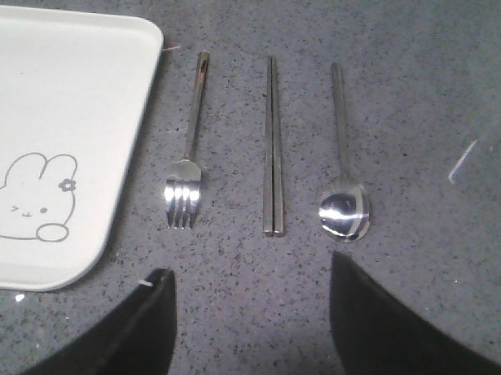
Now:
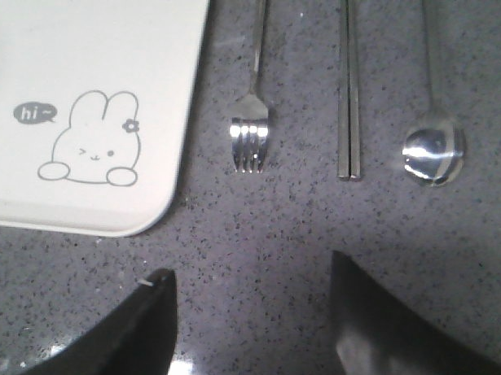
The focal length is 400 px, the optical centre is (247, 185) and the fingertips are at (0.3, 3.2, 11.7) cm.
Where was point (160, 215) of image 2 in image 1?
[87, 268]
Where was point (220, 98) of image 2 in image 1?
[157, 163]
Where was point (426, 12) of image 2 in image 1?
[336, 101]
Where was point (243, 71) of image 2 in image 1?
[180, 140]
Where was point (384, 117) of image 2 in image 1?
[303, 182]
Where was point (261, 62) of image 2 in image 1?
[197, 133]
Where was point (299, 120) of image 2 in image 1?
[229, 183]
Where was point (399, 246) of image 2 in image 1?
[319, 295]
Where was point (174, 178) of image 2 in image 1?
[106, 233]
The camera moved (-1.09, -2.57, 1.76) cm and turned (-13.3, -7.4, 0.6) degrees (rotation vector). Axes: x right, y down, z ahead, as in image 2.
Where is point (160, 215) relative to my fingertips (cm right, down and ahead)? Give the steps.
In image 1: (87, 268)
Lens distortion: small
With the camera's turn undone = (87, 268) rotated by (13.3, 7.4, -0.6) degrees = (147, 174)
Parallax in y = 174 - 215 = -41 px
Pixels from centre = 174 - 185 = -11 px
Depth = (focal length × move down - pixels from centre × move ahead) / parallax = (400 × (-2.57) - (-11) × 1.76) / (-41) = (-1028 - (-19.36)) / (-41) = -1008.64 / (-41) = 24.6 cm
Right of the camera = (x - centre x) × depth / focal length = (160 - 247) × 24.6 / 400 = -5.4 cm
Down from the camera = (y - centre y) × depth / focal length = (215 - 185) × 24.6 / 400 = 1.8 cm
From the fingertips = (right, down, depth) - fingertips = (-5.4, 1.8, 24.6) - (0.3, 3.2, 11.7) = (-5.7, -1.4, 12.9) cm
Between the fingers? no
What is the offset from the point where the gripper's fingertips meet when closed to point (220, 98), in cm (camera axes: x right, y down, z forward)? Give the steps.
In image 1: (157, 163)
Lens distortion: small
With the camera's turn undone = (157, 163) rotated by (13.3, 7.4, -0.6) degrees = (207, 69)
Parallax in y = 69 - 98 = -29 px
Pixels from centre = 69 - 185 = -116 px
Depth = (focal length × move down - pixels from centre × move ahead) / parallax = (400 × (-2.57) - (-116) × 1.76) / (-29) = (-1028 - (-204.16)) / (-29) = -823.84 / (-29) = 28.4 cm
Right of the camera = (x - centre x) × depth / focal length = (220 - 247) × 28.4 / 400 = -1.9 cm
Down from the camera = (y - centre y) × depth / focal length = (98 - 185) × 28.4 / 400 = -6.2 cm
From the fingertips = (right, down, depth) - fingertips = (-1.9, -6.2, 28.4) - (0.3, 3.2, 11.7) = (-2.2, -9.4, 16.7) cm
Between the fingers? no
